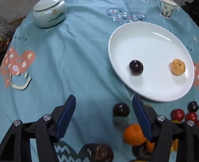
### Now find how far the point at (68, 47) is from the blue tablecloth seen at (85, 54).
59 millimeters

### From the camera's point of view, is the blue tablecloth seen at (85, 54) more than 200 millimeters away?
yes

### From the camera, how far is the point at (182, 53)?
258 millimeters

